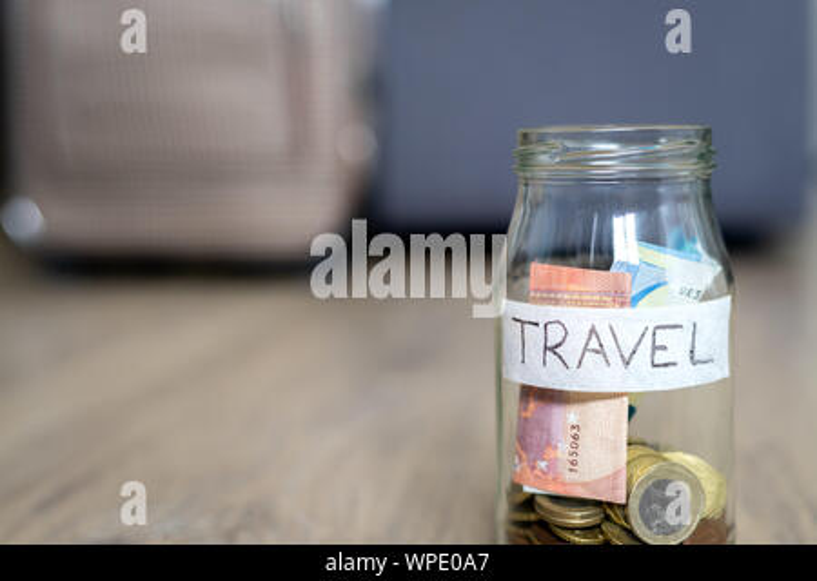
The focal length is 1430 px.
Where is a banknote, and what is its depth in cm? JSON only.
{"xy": [567, 416], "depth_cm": 41.4}
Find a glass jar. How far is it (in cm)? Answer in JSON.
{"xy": [614, 340], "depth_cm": 40.3}
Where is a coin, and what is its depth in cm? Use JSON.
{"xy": [663, 502], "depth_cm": 40.9}
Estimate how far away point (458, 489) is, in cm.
52.2
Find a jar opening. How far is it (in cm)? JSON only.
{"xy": [614, 151], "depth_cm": 41.8}
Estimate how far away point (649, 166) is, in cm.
42.0
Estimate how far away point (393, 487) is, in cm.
52.5
